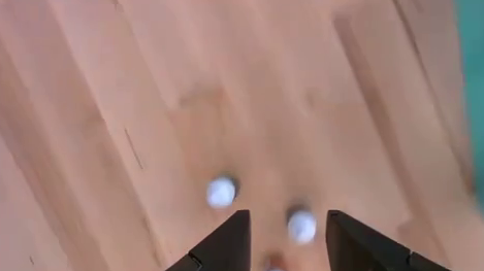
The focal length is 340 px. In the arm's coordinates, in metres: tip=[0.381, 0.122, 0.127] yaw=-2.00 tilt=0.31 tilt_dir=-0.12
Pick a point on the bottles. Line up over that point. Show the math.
Bottles: at (300, 227)
Going straight down, the gripper lands at: (297, 186)
Offset right in the picture ≈ 0.003 m
Offset up in the picture ≈ -0.021 m
Picture right, in the arm's axes = (cos(yaw), sin(yaw)) = (cos(-2.00), sin(-2.00)) = (-0.416, -0.909)
Picture up, in the arm's axes = (-sin(yaw), cos(yaw)) = (0.909, -0.416)
Move = offset right × picture right + offset up × picture up = 0.003 × (-0.416, -0.909) + (-0.021) × (0.909, -0.416) = (-0.020, 0.006) m
Target = tip + move = (0.381, 0.122) + (-0.020, 0.006) = (0.361, 0.128) m
Length of the move = √((-0.020)² + 0.006²) = 0.021 m
Already lined up (within 0.02 m)? 0.021 ≥ 0.02, so no
